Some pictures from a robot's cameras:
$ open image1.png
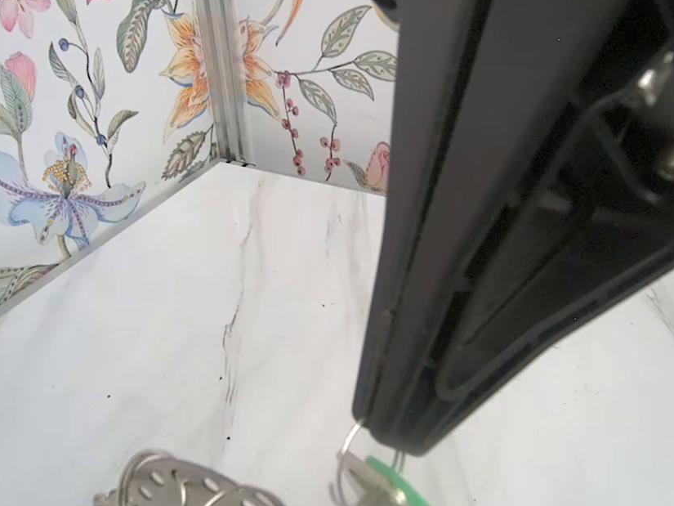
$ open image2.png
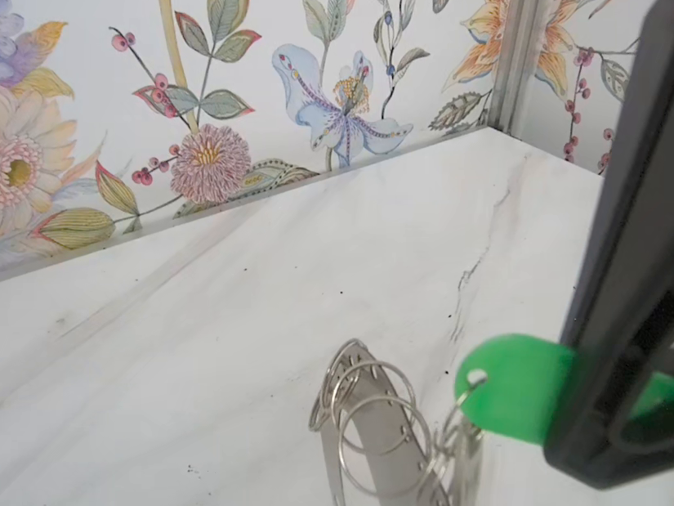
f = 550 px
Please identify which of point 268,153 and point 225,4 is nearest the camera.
point 225,4
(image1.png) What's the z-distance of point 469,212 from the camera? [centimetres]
8.5 centimetres
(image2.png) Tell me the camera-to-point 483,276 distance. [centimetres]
49.3 centimetres
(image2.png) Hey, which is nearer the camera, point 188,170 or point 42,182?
point 42,182
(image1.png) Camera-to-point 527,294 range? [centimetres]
10.9 centimetres
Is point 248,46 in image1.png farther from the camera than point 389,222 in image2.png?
yes
